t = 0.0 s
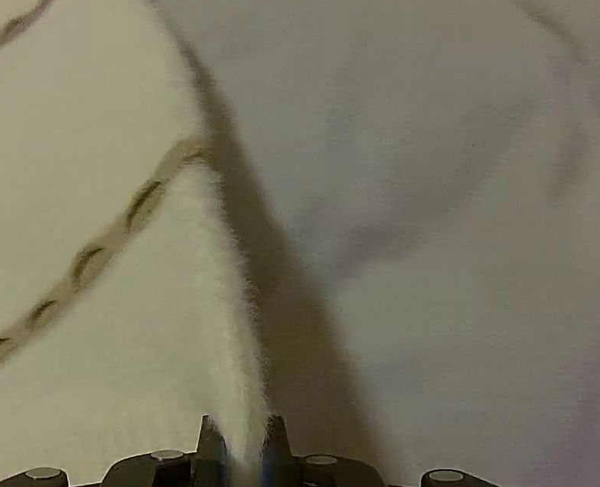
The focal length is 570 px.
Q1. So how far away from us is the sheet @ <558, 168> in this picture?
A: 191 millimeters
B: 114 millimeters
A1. A

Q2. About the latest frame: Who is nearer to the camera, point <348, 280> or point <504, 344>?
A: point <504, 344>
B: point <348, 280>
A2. A

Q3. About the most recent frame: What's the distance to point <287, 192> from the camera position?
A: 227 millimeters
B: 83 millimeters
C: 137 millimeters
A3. A

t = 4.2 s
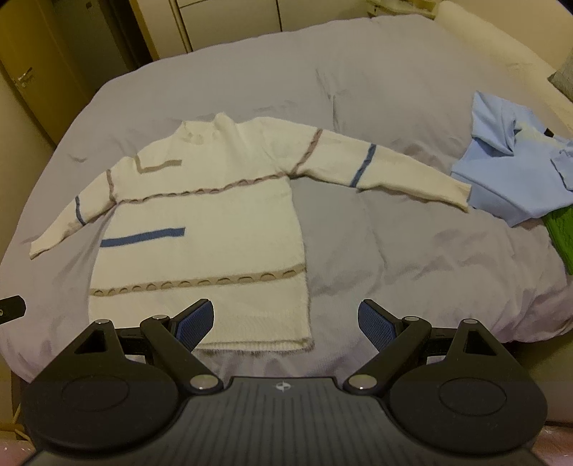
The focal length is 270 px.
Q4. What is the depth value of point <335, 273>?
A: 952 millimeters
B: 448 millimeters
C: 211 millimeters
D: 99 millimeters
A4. B

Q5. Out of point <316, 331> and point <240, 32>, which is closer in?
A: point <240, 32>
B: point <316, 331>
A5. B

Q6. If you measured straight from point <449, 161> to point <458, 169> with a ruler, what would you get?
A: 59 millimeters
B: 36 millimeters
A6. B

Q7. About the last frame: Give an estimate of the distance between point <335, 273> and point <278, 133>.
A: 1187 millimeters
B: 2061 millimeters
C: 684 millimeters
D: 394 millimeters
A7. D

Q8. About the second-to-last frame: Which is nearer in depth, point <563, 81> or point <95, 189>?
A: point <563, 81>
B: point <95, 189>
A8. A

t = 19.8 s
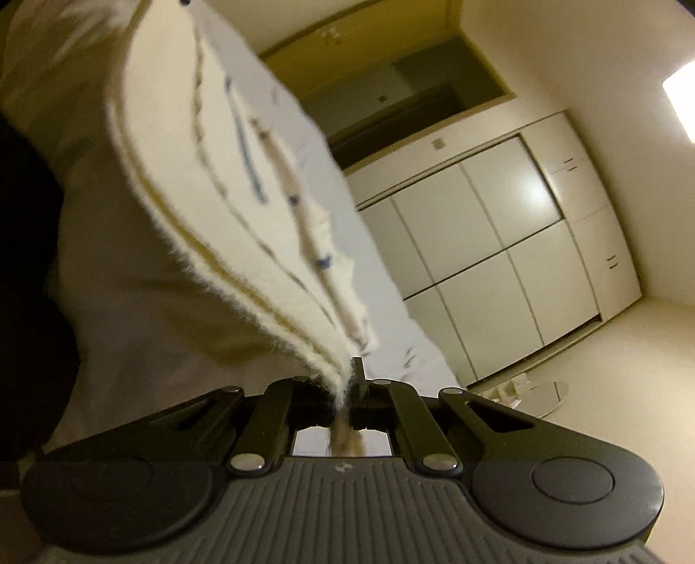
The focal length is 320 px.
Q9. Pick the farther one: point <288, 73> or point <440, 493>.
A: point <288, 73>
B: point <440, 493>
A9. A

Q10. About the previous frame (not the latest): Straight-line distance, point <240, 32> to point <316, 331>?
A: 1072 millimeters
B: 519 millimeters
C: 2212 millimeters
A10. C

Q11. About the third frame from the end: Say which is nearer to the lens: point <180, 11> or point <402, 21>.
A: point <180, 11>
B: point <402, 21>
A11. B

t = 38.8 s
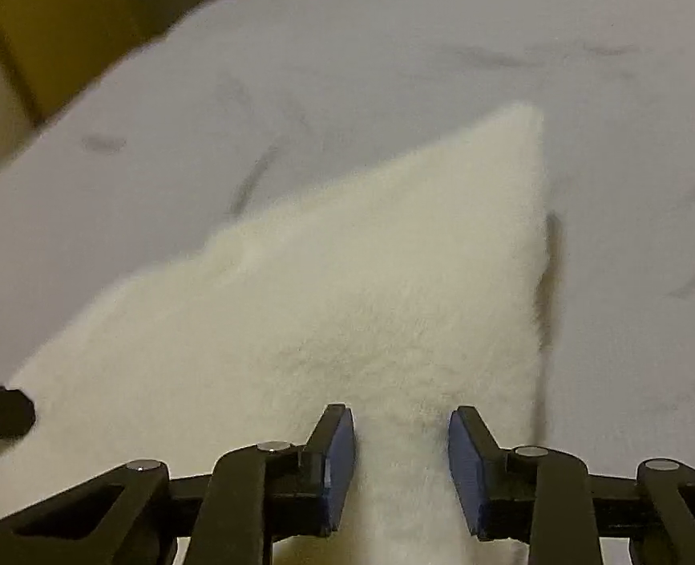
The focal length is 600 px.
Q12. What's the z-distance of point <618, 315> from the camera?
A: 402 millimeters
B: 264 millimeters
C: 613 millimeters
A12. B

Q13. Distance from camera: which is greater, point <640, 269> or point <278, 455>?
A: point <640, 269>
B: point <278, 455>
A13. A

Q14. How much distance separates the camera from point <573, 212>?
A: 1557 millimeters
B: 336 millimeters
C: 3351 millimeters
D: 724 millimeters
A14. B

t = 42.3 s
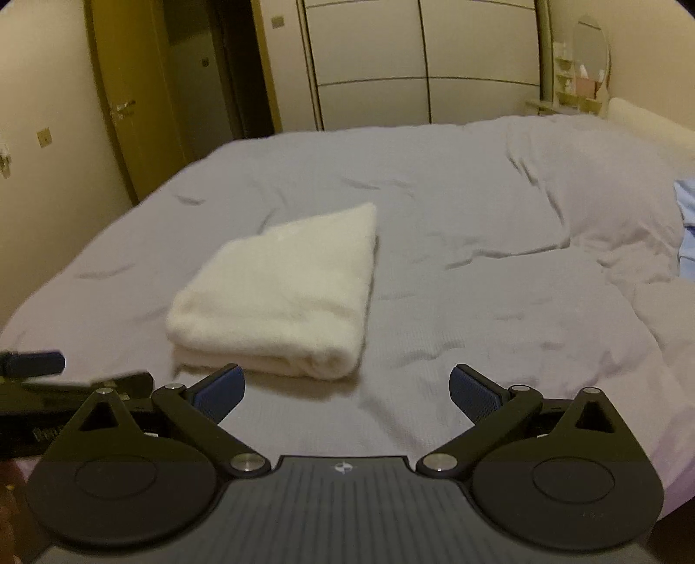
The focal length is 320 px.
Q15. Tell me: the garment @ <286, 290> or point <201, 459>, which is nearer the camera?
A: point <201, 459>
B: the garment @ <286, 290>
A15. A

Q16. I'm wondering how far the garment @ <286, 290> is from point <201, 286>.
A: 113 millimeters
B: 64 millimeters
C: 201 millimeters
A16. A

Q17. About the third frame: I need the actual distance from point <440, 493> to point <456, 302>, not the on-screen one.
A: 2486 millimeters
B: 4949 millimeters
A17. A

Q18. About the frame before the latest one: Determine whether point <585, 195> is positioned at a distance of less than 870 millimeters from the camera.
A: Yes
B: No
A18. A

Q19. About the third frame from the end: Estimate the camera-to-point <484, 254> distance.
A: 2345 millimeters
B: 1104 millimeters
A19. A

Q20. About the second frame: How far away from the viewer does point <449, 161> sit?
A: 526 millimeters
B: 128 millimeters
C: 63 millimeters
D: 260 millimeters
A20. A

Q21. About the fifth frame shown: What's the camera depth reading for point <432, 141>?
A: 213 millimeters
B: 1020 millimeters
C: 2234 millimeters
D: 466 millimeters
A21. B

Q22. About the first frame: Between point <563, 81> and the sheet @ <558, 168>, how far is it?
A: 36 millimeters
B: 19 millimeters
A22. A

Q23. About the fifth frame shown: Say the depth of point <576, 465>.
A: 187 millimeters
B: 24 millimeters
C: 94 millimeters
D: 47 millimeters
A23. D

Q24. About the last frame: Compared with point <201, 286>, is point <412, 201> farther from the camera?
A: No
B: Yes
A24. B

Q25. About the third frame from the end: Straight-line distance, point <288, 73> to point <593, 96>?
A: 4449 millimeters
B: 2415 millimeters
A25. B

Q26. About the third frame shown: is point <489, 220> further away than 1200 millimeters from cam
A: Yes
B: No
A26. A

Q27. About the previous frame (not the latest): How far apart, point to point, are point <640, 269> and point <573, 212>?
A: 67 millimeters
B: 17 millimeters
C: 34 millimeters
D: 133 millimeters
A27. A

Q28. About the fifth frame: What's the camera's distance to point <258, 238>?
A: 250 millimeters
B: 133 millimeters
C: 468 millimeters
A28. C

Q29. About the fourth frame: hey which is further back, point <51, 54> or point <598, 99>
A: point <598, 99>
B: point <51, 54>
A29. B

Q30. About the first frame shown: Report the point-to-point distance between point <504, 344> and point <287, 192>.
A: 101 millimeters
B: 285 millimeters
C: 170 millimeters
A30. A

